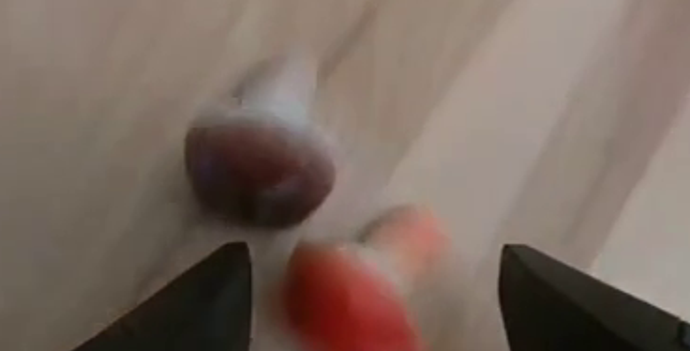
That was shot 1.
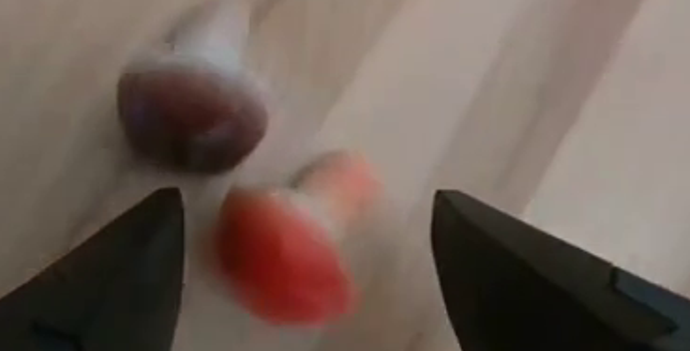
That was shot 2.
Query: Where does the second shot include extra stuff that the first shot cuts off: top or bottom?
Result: bottom
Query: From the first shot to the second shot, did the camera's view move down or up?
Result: down
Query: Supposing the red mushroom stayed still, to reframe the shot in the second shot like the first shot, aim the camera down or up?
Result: up
